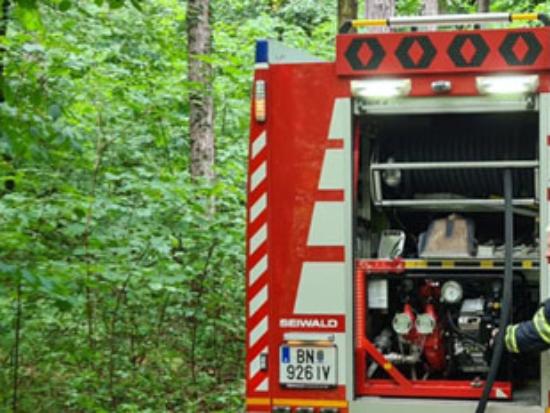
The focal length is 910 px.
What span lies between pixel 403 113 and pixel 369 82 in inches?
10.8

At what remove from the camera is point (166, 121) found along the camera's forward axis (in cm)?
1042

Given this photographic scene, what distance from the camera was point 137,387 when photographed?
8.33 metres

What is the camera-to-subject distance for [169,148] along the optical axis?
457 inches

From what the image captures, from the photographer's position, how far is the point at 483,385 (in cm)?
529

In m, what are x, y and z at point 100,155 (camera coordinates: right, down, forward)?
(-1.42, -0.41, 7.64)

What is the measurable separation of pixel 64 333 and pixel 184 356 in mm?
1501

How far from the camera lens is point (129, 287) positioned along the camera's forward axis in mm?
8453

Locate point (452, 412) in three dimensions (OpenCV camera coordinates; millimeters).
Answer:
(1039, 1202, 5213)

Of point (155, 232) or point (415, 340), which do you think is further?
point (155, 232)

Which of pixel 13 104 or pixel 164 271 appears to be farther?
pixel 164 271

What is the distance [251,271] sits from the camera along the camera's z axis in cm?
566

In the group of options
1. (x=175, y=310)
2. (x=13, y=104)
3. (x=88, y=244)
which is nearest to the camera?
(x=13, y=104)

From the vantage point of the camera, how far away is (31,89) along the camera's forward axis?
17.0 ft

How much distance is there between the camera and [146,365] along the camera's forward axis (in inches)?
358

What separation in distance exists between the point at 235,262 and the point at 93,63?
2618 millimetres

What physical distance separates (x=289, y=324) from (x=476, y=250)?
126 centimetres

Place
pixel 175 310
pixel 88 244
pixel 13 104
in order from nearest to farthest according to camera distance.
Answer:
pixel 13 104 < pixel 88 244 < pixel 175 310

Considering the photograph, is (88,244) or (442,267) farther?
(88,244)

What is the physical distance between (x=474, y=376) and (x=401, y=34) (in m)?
2.17

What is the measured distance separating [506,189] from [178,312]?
5.02m

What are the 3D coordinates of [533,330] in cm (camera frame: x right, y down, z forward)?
(138, 66, 475)

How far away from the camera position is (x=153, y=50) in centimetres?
1027
